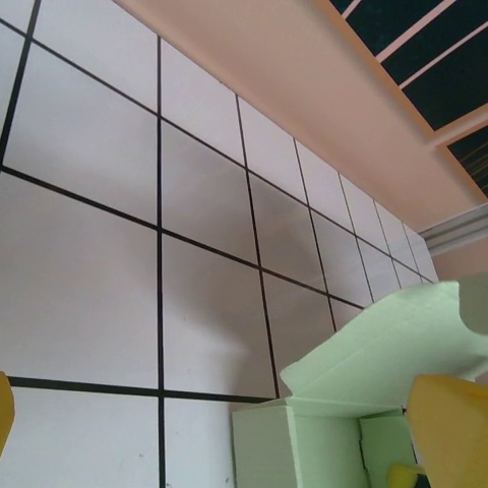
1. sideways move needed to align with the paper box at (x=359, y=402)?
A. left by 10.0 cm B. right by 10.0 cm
B. right by 10.0 cm
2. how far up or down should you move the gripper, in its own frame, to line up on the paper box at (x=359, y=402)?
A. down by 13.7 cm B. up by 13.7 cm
A. down by 13.7 cm
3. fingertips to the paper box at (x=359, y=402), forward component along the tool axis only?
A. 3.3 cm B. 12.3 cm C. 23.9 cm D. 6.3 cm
B. 12.3 cm
